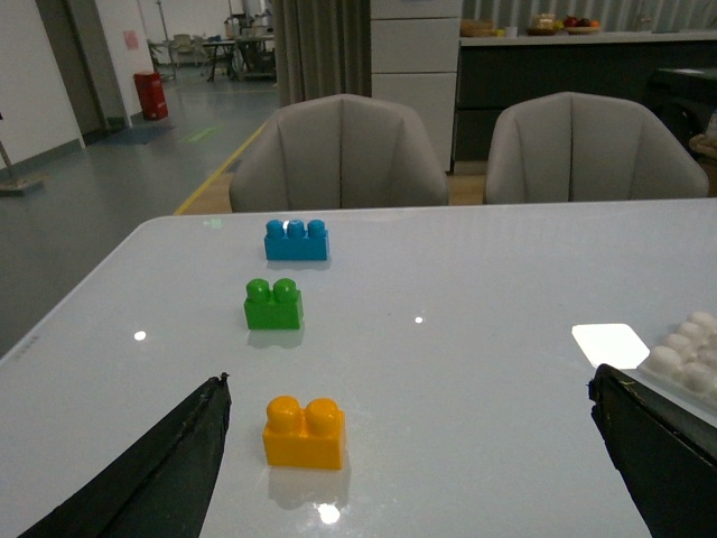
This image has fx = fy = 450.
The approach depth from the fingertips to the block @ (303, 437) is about 17 centimeters.
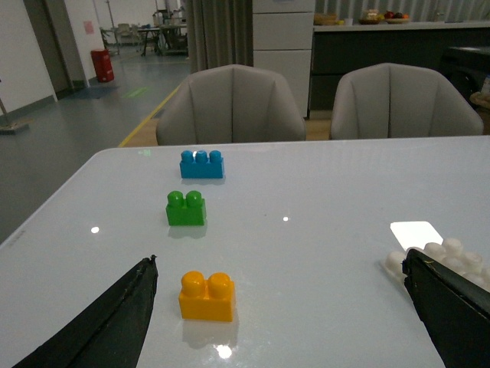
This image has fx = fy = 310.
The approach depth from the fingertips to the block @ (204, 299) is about 17 centimeters.
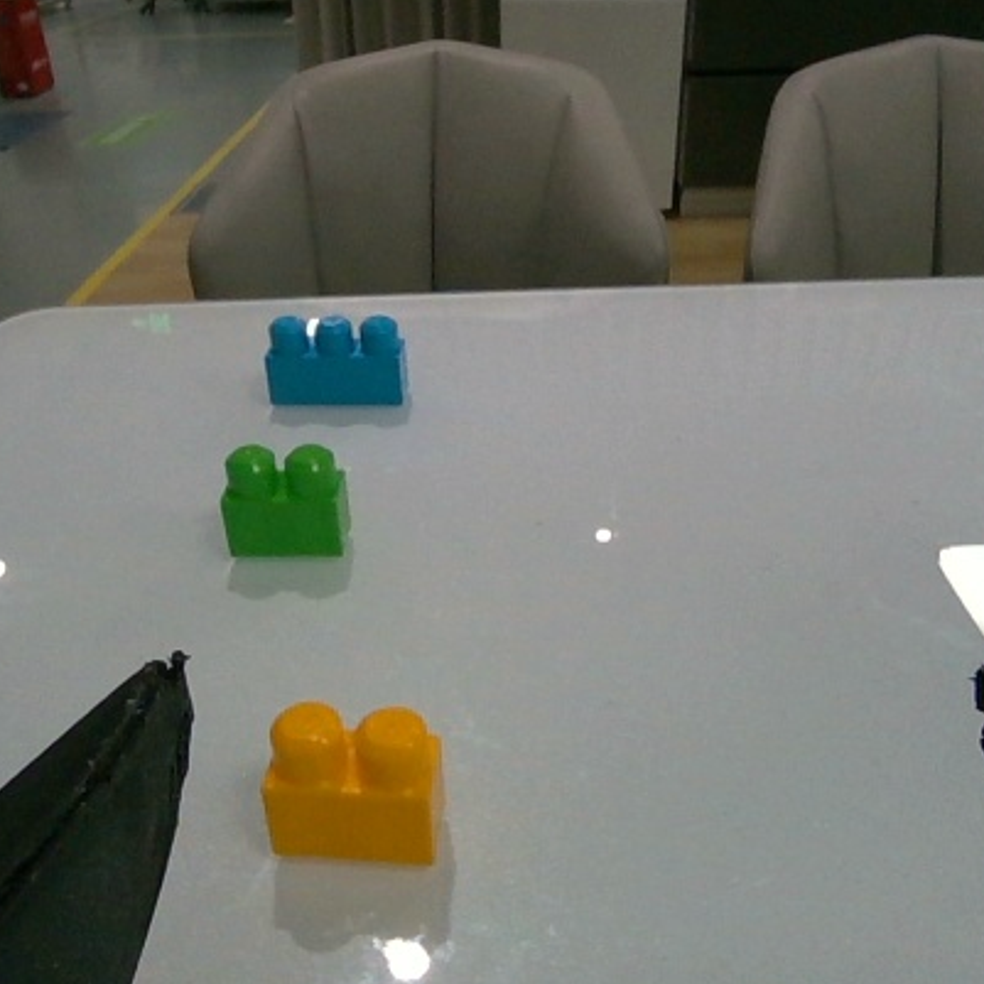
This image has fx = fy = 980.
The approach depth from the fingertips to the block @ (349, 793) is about 17 centimeters.
